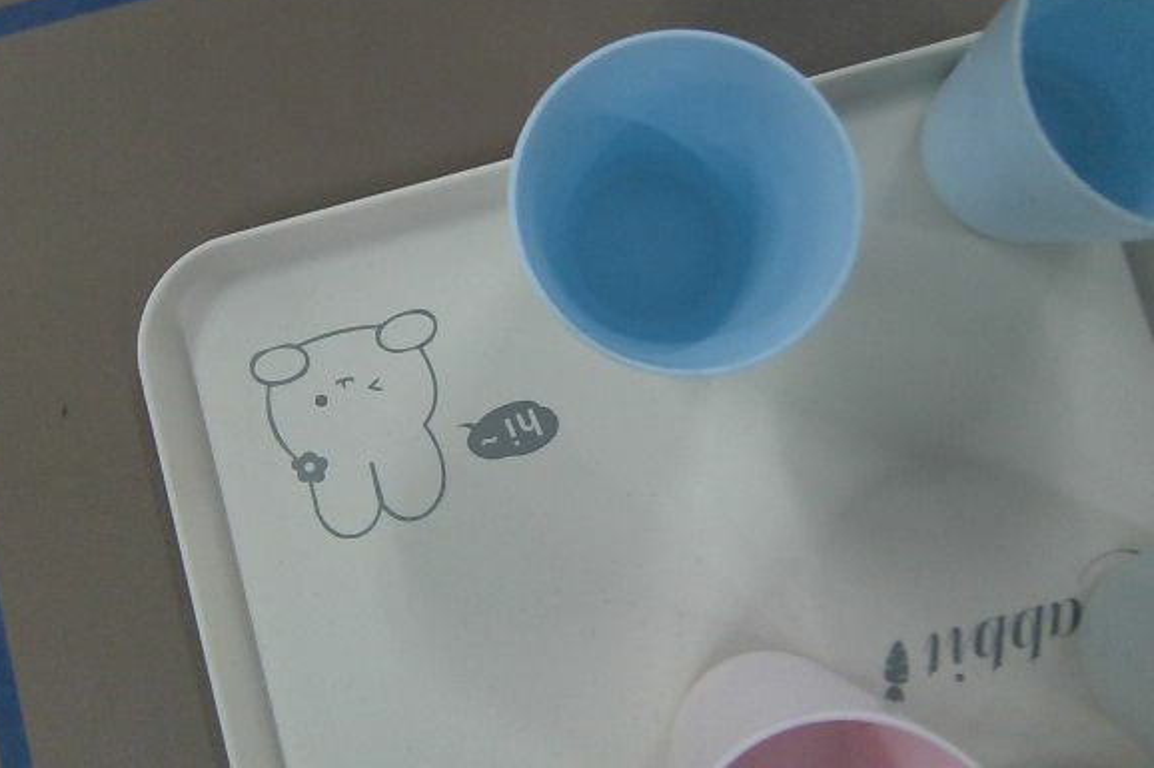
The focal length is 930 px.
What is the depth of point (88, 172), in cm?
29.8
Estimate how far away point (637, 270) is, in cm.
28.0
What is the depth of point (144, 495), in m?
0.288
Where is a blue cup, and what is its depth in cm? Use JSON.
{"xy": [685, 200], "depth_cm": 27.8}
